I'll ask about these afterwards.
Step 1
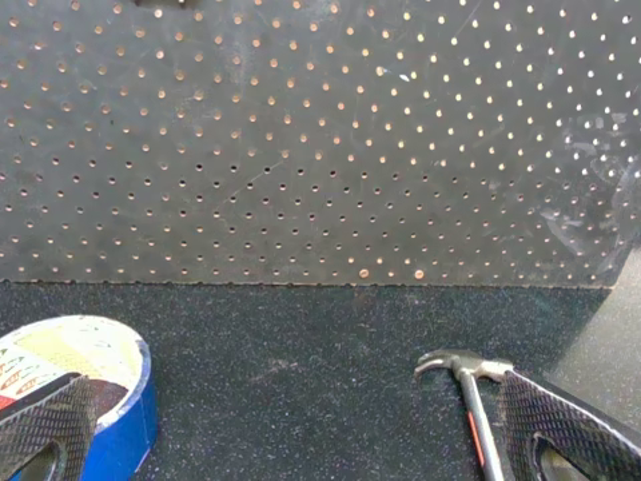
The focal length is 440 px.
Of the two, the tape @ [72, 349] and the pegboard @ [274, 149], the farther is the pegboard.
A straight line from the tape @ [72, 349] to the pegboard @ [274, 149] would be 18.9cm long.
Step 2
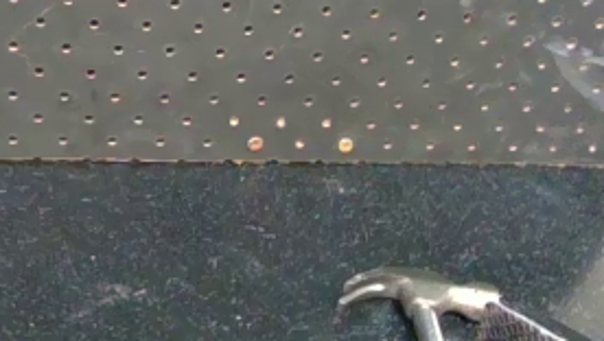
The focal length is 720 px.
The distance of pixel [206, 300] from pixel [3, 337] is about 8.5cm.
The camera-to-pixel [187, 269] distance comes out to 31.8cm.
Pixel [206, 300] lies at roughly 30.7cm from the camera.
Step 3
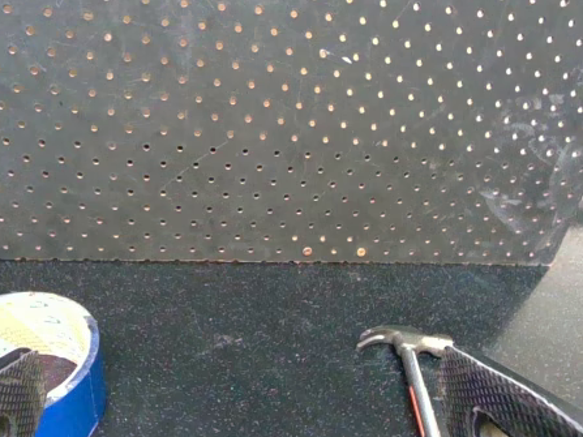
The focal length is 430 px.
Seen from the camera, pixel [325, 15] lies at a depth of 30.4cm.
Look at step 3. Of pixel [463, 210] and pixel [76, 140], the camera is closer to pixel [76, 140].
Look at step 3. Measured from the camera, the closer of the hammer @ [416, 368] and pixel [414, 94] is the hammer @ [416, 368].
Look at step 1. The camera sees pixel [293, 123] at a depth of 32.0cm.
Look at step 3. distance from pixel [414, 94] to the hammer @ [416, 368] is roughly 20.2cm
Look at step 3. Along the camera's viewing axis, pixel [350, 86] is 33.0cm out.
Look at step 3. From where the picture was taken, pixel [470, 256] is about 42.7cm away.
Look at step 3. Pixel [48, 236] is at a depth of 32.9cm.
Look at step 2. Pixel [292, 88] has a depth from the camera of 37.5cm.
